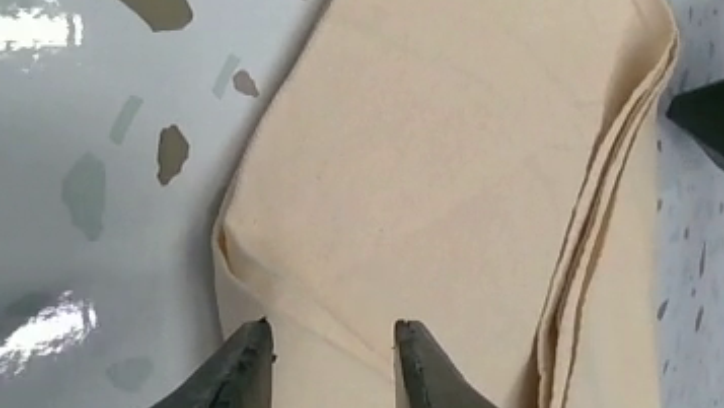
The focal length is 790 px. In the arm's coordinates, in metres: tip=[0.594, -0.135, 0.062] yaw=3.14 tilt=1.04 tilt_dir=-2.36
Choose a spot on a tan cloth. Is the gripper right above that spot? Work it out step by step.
Tan cloth: pixel (449, 173)
Going straight down, the gripper lands at: (188, 286)
Gap right in the image ≈ 0.104 m
Gap up in the image ≈ 0.013 m
Image right, in the arm's axes = (cos(yaw), sin(yaw)) = (cos(3.14), sin(3.14)) = (-1.000, 0.002)
Image up, in the arm's axes = (-sin(yaw), cos(yaw)) = (-0.002, -1.000)
Move = gap right * image right + gap up * image up = 0.104 * (-1.000, 0.002) + 0.013 * (-0.002, -1.000) = (-0.104, -0.013) m
New position = tip + move = (0.594, -0.135) + (-0.104, -0.013) = (0.490, -0.148) m
Length of the move = sqrt((-0.104)^2 + (-0.013)^2) = 0.105 m
Lined up (within 0.02 m)? 0.105 >= 0.02, so no
